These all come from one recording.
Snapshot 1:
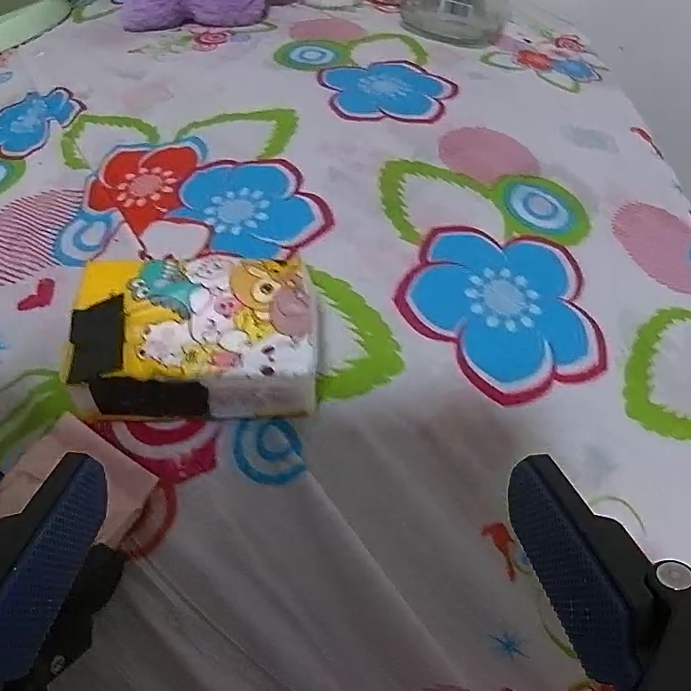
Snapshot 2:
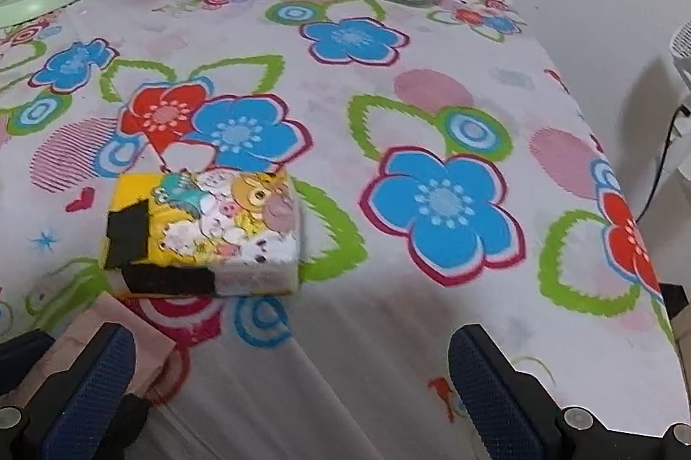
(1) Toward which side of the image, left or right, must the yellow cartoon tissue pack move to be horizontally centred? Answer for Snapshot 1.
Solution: right
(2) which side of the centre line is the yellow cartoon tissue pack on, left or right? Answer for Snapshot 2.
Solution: left
